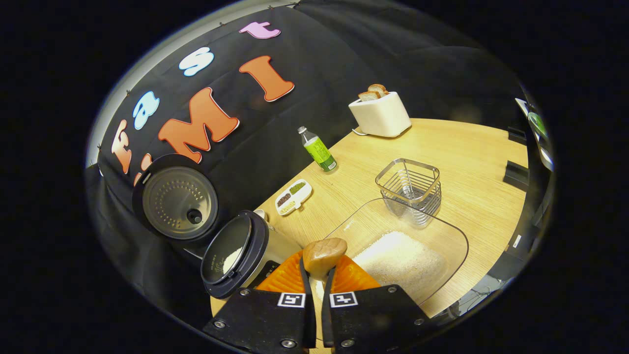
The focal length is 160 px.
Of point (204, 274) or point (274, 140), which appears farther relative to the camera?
point (274, 140)

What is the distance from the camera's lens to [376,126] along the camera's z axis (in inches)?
20.22

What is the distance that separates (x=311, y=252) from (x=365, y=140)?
649 millimetres

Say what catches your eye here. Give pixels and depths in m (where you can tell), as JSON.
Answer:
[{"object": "clear rice tray", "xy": [410, 255]}, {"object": "lid-up dark rice cooker", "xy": [236, 253]}, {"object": "rounded brown wooden spoon", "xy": [323, 255], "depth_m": 0.099}, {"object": "wire chopstick holder", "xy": [410, 189]}]

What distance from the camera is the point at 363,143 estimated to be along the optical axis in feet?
2.106

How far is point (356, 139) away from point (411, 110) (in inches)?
17.41

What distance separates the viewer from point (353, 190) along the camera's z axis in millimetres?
452

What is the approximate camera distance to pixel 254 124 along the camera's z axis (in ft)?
2.152

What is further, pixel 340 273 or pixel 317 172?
pixel 317 172

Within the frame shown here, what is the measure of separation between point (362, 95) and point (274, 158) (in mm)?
516

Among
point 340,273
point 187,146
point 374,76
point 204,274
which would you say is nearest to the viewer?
point 340,273

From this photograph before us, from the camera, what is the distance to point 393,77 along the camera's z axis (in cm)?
61.8

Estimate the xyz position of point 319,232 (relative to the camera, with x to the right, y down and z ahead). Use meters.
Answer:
(0.011, 0.155, 0.398)

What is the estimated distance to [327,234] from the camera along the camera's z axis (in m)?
0.375

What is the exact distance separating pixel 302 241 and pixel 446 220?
1.184 ft

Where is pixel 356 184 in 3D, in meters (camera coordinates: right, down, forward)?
(0.125, 0.013, 0.467)

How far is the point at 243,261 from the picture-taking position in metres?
0.198

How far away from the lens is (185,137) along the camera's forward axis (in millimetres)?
537
